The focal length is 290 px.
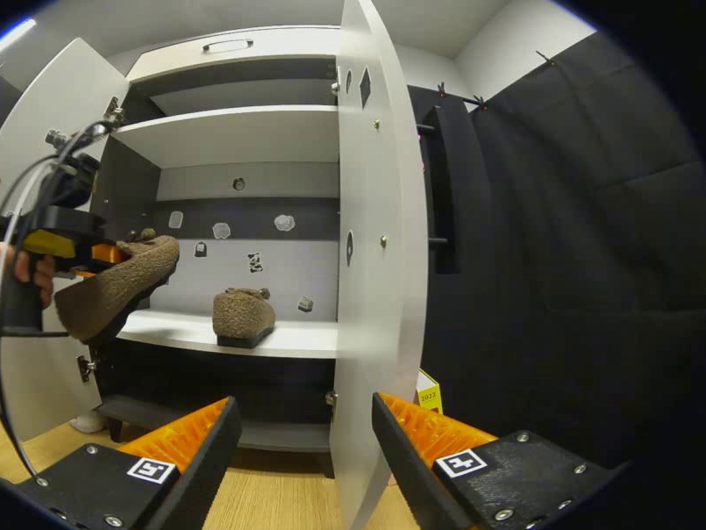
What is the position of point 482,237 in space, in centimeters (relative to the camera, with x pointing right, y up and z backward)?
(40.9, 9.5, -79.9)

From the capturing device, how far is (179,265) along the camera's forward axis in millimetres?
622

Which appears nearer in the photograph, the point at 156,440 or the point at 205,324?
the point at 156,440

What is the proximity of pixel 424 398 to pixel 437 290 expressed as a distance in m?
0.430

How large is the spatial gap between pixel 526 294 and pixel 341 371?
67.3cm

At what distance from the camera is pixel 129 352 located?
0.439 m

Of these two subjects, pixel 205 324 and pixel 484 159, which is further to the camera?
pixel 484 159

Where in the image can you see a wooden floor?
(263, 514)

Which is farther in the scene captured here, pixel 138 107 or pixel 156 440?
pixel 138 107

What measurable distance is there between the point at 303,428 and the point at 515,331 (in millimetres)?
664

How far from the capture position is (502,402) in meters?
0.690

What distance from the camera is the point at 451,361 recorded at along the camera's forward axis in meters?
0.761

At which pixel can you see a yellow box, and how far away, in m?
(430, 391), 0.385 m

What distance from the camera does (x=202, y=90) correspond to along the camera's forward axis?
0.431 meters

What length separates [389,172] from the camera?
149mm

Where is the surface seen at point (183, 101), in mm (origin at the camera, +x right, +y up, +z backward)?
(-370, 445, -453)

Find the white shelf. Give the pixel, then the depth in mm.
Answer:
[298,339], 427 mm

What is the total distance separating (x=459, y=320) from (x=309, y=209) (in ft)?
1.815

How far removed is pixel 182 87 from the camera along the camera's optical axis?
1.297 ft

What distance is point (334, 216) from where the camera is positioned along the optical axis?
688mm
